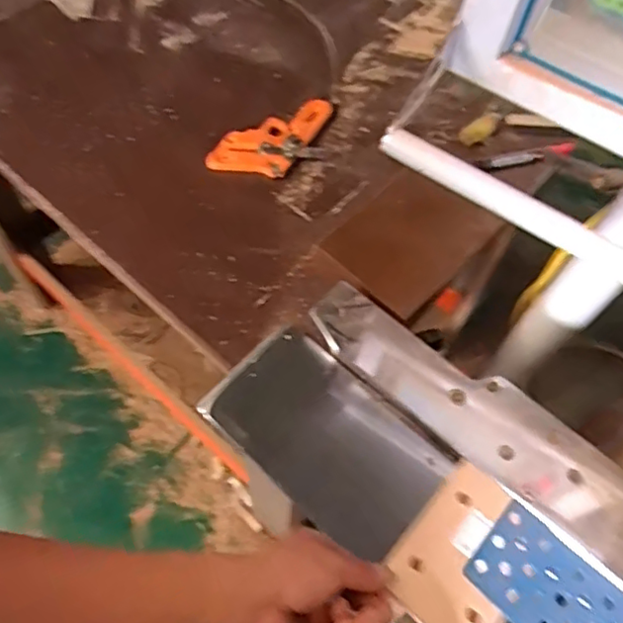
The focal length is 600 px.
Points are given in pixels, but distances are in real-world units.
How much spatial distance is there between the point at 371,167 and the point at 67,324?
1.078m

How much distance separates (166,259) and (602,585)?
20.83 inches

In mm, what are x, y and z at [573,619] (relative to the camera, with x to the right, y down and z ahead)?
(204, 239, 482)

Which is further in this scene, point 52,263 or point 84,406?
point 52,263

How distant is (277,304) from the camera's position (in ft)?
2.233

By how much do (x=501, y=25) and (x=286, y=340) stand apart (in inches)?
14.37

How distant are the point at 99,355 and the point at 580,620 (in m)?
1.301

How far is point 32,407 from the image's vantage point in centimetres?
147.2

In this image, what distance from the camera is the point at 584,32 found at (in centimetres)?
40.9

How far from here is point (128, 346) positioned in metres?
1.550

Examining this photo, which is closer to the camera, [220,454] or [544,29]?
[544,29]

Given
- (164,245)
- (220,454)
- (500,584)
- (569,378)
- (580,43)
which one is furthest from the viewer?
(569,378)

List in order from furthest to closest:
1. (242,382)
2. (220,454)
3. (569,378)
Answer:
(569,378) > (220,454) > (242,382)

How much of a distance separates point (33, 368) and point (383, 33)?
3.795 ft

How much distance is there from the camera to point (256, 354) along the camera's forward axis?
0.643 metres

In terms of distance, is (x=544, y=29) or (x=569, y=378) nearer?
(x=544, y=29)

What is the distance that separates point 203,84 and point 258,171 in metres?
0.183

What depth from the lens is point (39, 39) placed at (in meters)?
0.861

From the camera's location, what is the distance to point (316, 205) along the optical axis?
75.1cm

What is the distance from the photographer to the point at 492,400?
61.6 cm

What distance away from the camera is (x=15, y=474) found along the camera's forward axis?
143.9 centimetres

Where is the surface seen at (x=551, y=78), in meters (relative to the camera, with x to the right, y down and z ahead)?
(0.178, -0.173, 0.440)

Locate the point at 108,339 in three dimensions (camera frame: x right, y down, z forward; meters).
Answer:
(-0.519, 0.071, 1.545)
